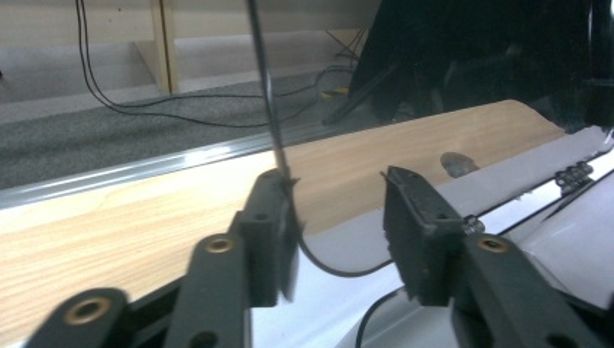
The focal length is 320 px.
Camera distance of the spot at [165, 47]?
116.5 cm from the camera.
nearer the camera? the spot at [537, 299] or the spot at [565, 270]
The closer one is the spot at [537, 299].
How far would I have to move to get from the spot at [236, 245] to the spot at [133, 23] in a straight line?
approx 124.3 cm
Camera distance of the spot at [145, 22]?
It's about 106.1 cm away.
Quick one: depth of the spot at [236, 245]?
7.0 cm.
